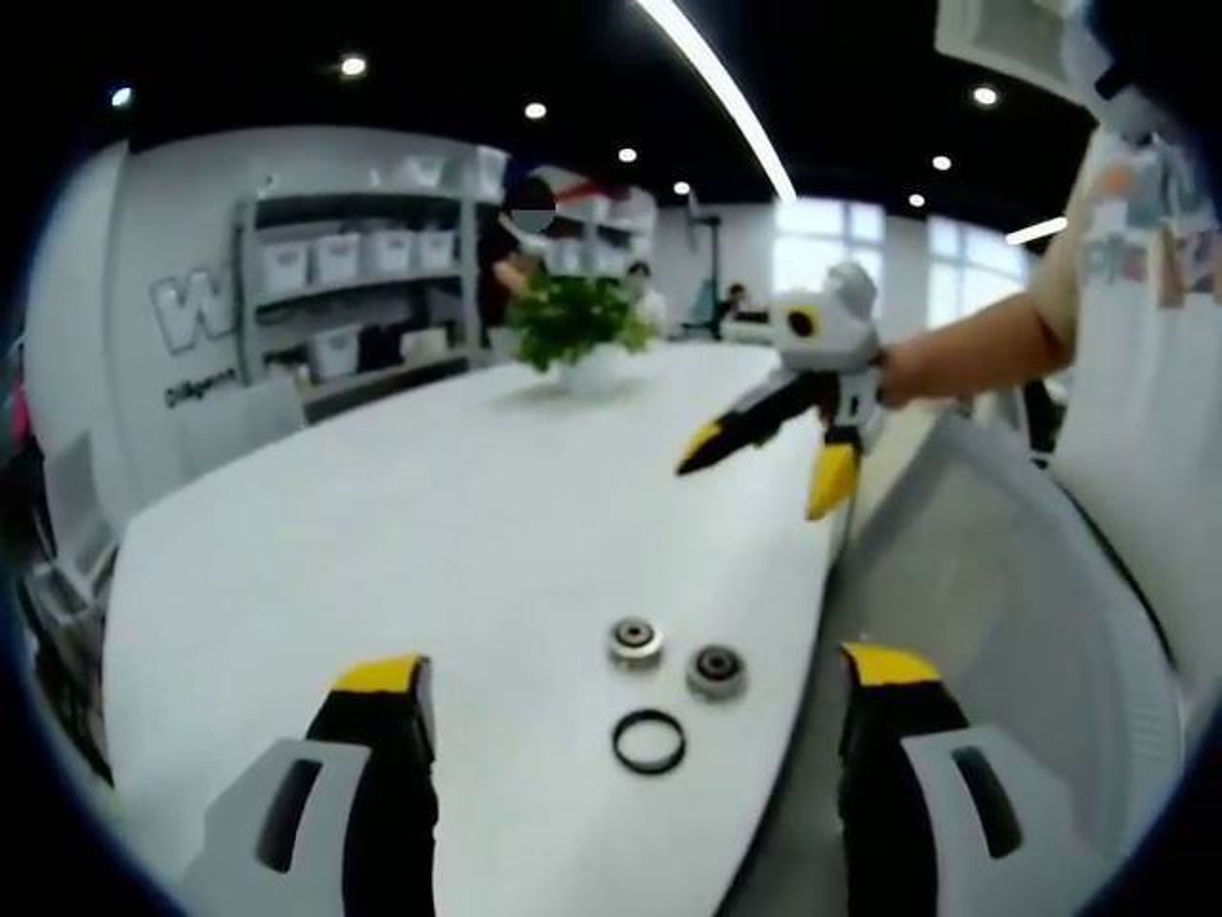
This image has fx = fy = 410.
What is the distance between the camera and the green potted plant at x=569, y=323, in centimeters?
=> 86.5 cm
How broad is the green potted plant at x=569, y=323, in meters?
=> 0.287 m
